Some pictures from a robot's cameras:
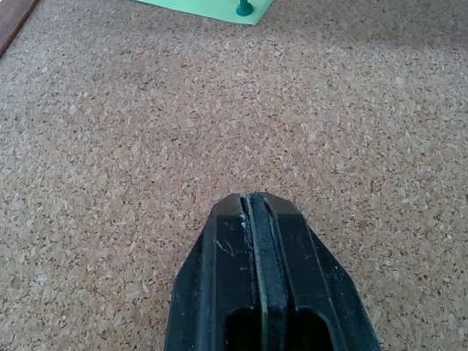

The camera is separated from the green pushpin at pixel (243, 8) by 15.7 cm.
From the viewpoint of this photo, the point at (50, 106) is 13.2 cm away.
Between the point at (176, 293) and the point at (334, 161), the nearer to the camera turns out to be the point at (176, 293).
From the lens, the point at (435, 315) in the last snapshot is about 9.0 cm away.
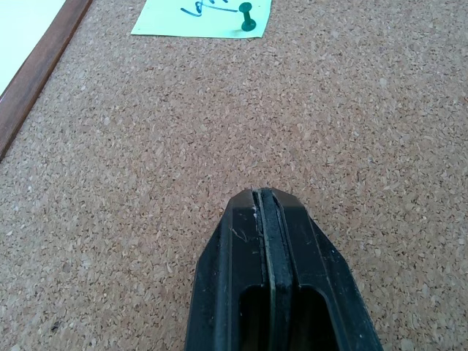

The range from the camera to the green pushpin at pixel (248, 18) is 15.1 cm.
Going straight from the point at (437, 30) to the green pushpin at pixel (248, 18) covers 9.2 cm.
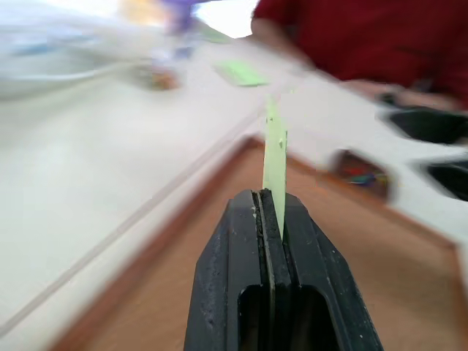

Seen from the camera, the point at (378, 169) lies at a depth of 41.1 cm.
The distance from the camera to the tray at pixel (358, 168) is 40.0 cm.
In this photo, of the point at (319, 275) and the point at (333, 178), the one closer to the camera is the point at (319, 275).
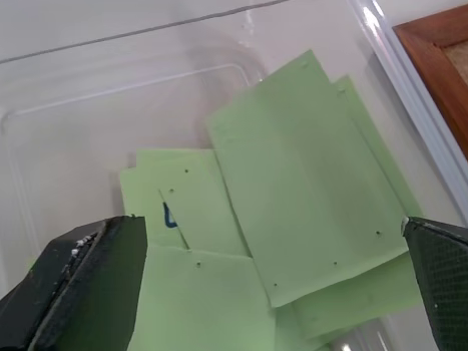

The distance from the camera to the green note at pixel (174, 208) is 15.1 cm.
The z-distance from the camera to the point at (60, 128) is 15.9 cm.
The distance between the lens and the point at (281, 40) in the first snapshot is 14.6 cm.
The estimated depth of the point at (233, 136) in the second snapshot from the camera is 12.1 cm.
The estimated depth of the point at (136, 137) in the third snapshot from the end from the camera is 12.7 cm.
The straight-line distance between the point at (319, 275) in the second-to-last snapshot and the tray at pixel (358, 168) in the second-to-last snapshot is 37.5 cm.
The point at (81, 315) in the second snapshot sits 9.5 cm from the camera.
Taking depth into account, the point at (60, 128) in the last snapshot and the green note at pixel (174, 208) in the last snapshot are 5.7 cm apart.
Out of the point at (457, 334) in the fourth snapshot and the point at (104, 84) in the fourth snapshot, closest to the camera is the point at (457, 334) in the fourth snapshot.
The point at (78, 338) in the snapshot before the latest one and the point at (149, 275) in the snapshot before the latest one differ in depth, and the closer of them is the point at (78, 338) in the snapshot before the latest one.
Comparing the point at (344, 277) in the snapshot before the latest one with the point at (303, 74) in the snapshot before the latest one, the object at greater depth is the point at (303, 74) in the snapshot before the latest one.
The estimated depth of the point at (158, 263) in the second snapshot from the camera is 10.0 cm.
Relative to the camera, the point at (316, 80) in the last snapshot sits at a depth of 15.4 cm.
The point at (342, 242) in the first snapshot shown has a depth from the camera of 10.1 cm.
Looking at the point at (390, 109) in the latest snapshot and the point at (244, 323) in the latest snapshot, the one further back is the point at (390, 109) in the latest snapshot.
